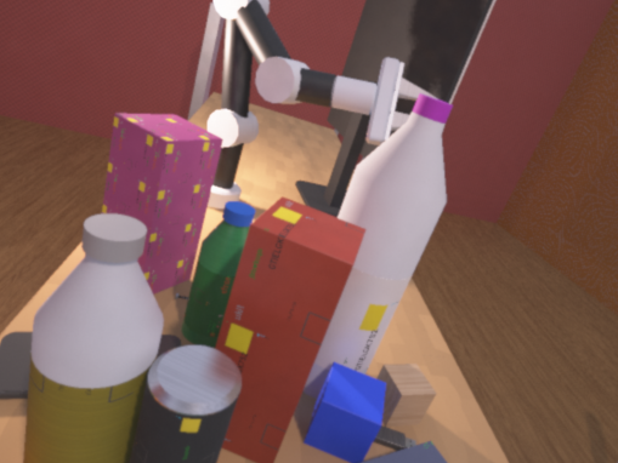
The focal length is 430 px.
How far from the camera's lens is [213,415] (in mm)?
239

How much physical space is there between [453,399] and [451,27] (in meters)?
0.544

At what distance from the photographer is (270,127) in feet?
4.887

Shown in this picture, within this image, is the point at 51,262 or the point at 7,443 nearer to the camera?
the point at 7,443

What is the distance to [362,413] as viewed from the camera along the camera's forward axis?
370mm

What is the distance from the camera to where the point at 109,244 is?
0.733 ft

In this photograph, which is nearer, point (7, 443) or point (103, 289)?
point (103, 289)

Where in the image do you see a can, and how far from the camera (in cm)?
(180,434), 23.9 cm

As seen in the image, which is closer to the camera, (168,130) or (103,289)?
(103,289)

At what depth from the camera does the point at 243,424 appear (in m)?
0.351

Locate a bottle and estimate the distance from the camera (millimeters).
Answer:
(392, 238), 368 millimeters

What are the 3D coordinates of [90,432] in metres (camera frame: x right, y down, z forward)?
(-0.125, 0.115, 0.255)

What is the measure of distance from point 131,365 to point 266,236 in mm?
109

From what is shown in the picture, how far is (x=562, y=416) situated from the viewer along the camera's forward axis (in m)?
1.993

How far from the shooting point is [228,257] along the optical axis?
1.387 feet

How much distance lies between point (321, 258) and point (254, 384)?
0.401 ft

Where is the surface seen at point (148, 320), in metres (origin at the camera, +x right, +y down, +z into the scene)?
(-0.091, 0.051, 0.253)

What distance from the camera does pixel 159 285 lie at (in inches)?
20.44

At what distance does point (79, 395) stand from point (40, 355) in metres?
0.029
